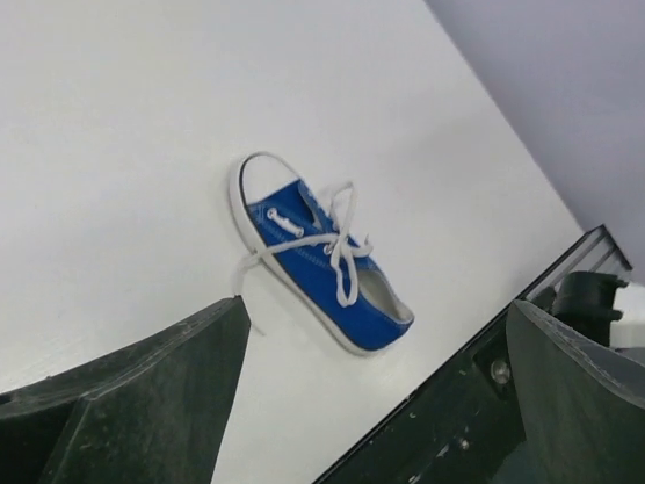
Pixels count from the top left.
Operator: I wonder if pixel (622, 122) is further away from the camera than the table located at (70, 95). (Y/N)
Robot: Y
Operator: What is the depth value of pixel (107, 28), in cm? A rough figure will do. Tell me briefly.
Robot: The estimated depth of pixel (107, 28) from the camera is 57 centimeters.
Operator: is pixel (451, 283) nearer to camera compared to pixel (94, 85)
(Y/N)
Robot: N
Operator: From the camera, how far is the sneaker located at (316, 265), in cm? A rough figure will do. Tell me briefly.
Robot: The camera is separated from the sneaker located at (316, 265) by 52 centimeters.
Operator: Could you tell me how far apart the table located at (70, 95) and pixel (94, 85) really are, in cm? A rough figure will do. Tell me briefly.
Robot: Straight-line distance, the table located at (70, 95) to pixel (94, 85): 3 centimeters.
Operator: Pixel (598, 446) nearer to the lens than pixel (448, 248)? (Y/N)
Robot: Y
Operator: Could you estimate how far pixel (497, 317) is from the camera, in cm? A rough figure will do. Tell me briefly.
Robot: From the viewpoint of this photo, pixel (497, 317) is 64 centimeters away.
